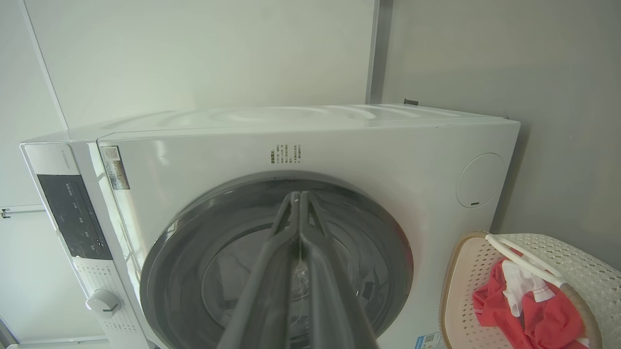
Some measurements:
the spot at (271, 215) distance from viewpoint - 39.4cm.
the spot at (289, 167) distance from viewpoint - 38.2cm.
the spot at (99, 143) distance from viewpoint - 34.0cm.
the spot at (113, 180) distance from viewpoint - 36.0cm.
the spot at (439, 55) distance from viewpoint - 65.8cm.
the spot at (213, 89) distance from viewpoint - 86.1cm.
